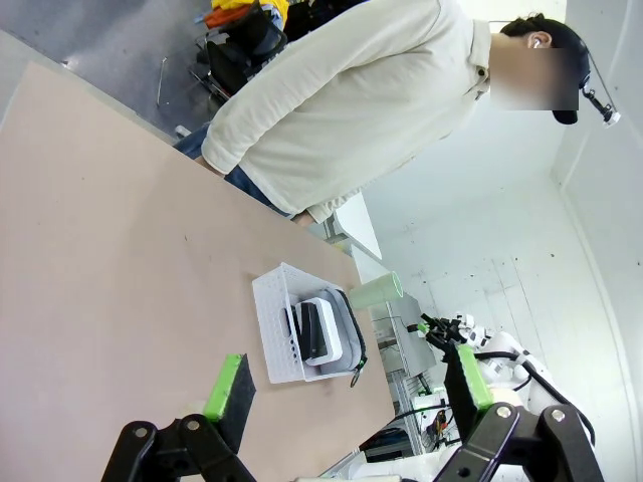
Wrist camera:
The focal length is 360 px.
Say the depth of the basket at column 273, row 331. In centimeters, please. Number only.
61.6
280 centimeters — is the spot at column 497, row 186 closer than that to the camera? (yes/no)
No
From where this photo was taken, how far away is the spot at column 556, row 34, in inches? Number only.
22.3
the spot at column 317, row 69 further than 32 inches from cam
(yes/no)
No
